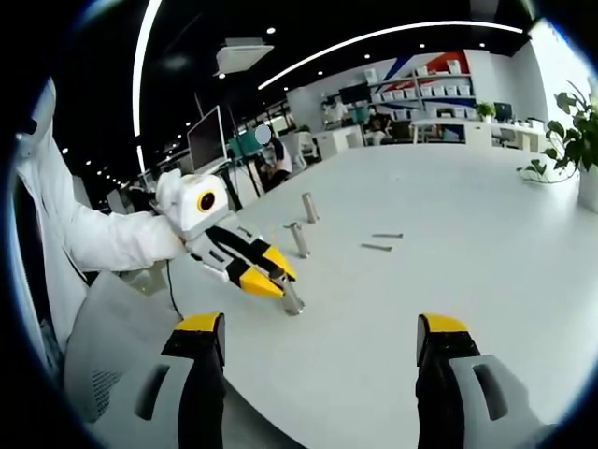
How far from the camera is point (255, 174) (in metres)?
2.285

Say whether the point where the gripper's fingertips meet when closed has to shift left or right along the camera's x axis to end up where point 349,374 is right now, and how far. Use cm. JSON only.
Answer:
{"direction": "right", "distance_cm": 3.3}

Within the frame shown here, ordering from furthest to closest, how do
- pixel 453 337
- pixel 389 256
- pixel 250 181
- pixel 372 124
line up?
1. pixel 372 124
2. pixel 250 181
3. pixel 389 256
4. pixel 453 337

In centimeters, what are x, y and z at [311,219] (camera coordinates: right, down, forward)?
(0.3, -2.1, 43.0)

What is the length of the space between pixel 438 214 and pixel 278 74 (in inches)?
219.57

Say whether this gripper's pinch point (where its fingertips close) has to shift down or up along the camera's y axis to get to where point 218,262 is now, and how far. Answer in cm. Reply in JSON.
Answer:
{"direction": "up", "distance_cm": 2.5}

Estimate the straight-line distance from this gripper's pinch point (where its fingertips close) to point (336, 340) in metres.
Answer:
0.085

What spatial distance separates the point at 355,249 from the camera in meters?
0.312

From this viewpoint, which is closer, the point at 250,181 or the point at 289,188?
the point at 289,188

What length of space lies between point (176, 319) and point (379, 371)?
329 mm

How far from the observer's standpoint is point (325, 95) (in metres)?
4.797

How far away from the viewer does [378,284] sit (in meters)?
0.235

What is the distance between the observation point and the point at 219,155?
73.1cm

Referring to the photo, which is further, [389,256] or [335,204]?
[335,204]

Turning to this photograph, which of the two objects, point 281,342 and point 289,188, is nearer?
point 281,342

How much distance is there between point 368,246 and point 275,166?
2370 millimetres

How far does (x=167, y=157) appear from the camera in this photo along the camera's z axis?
3.726 m

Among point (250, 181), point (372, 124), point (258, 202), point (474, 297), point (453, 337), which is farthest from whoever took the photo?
point (372, 124)

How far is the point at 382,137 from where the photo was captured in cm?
371.9

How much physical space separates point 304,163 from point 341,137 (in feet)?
3.754

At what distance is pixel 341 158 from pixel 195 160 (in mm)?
768

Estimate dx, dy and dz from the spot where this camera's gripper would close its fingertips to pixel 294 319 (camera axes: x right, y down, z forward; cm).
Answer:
(-2.3, 4.9, 10.1)

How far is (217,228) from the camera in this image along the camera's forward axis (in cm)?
24.3

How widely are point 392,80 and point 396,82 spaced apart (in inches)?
4.50

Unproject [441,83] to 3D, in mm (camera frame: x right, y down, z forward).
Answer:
(3257, -3617, 3094)

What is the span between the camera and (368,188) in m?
0.520

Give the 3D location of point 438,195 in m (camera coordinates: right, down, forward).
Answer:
(0.292, -0.078, 0.381)
